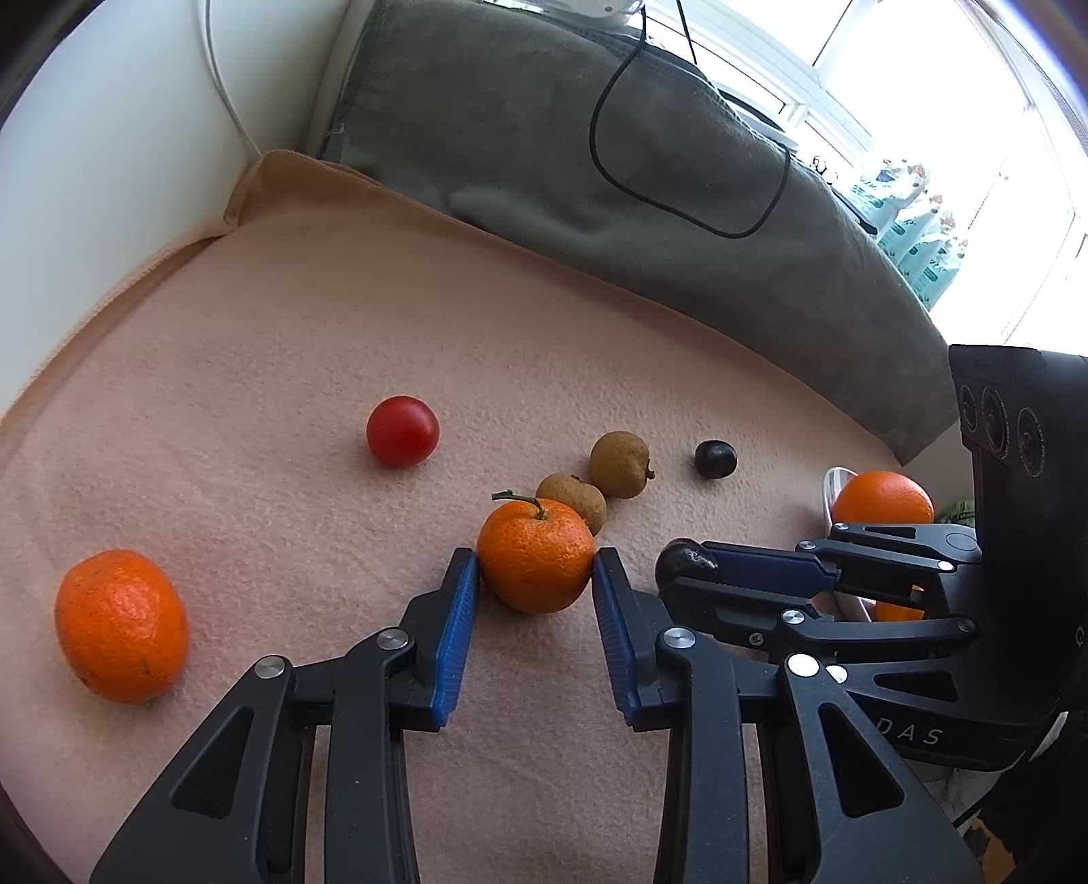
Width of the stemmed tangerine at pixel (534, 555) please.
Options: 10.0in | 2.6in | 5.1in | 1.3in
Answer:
1.3in
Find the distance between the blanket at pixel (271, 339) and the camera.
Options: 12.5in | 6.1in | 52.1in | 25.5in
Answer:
6.1in
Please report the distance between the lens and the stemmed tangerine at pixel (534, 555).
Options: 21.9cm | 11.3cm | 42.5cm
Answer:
11.3cm
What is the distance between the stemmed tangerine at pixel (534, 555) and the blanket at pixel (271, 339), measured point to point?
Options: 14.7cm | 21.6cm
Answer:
14.7cm
